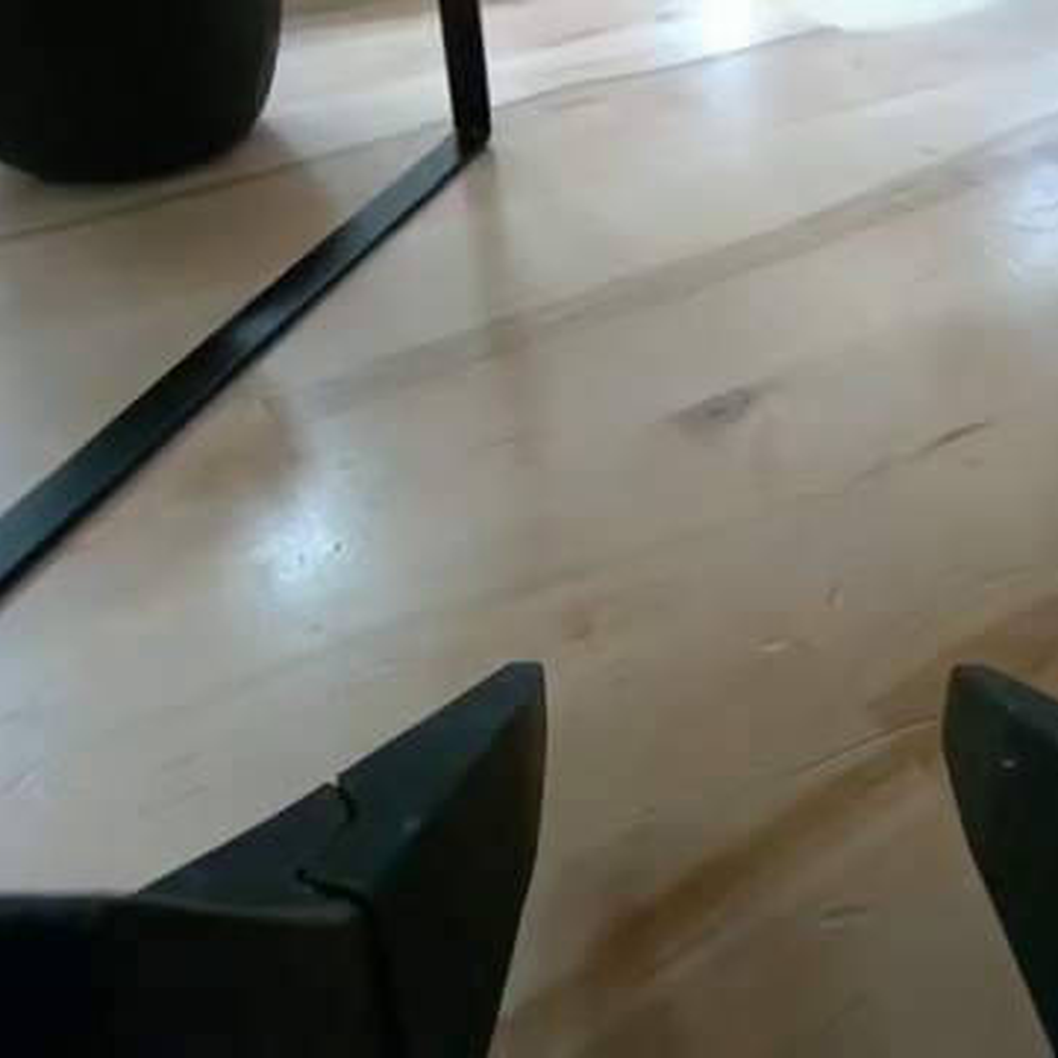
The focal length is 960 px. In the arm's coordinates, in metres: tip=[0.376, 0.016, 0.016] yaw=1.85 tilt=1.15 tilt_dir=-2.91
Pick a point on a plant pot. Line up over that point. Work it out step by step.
Plant pot: pixel (98, 89)
Spot straight below the gripper: (735, 764)
Offset right in the image ~ -0.138 m
Offset up in the image ~ 0.158 m
Image right, in the arm's axes = (cos(yaw), sin(yaw)) = (cos(1.85), sin(1.85)) = (-0.276, 0.961)
Image up, in the arm's axes = (-sin(yaw), cos(yaw)) = (-0.961, -0.276)
Move = offset right * image right + offset up * image up = -0.138 * (-0.276, 0.961) + 0.158 * (-0.961, -0.276) = (-0.114, -0.176) m
Goal = tip + move = (0.376, 0.016) + (-0.114, -0.176) = (0.262, -0.160) m
Distance to move = sqrt((-0.114)**2 + (-0.176)**2) = 0.210 m
Lined up before the move (within 0.02 m)? 0.210 >= 0.02, so no
